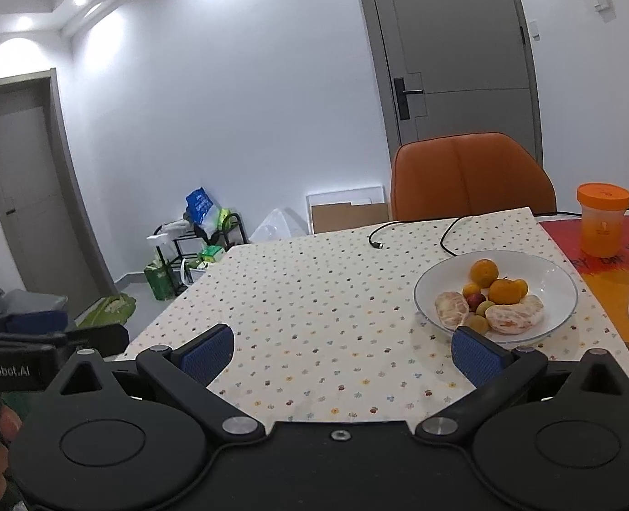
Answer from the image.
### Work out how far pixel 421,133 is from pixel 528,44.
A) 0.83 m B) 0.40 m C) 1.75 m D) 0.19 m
A

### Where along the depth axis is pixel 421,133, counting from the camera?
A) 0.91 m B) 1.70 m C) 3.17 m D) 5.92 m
B

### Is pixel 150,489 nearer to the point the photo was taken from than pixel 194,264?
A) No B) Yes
B

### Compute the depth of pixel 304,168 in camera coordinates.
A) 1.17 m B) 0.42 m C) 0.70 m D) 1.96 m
D

